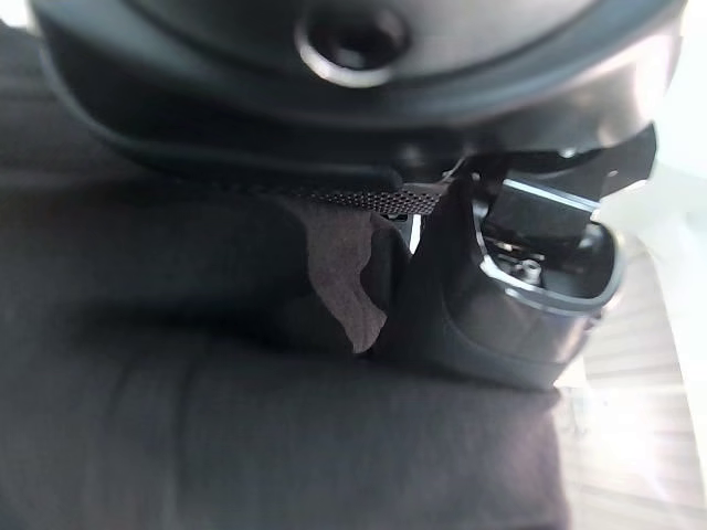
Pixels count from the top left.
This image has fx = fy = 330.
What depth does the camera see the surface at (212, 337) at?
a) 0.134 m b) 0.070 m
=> b)
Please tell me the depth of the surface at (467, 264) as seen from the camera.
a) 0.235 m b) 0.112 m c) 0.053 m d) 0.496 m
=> c)
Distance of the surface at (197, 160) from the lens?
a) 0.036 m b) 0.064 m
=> b)
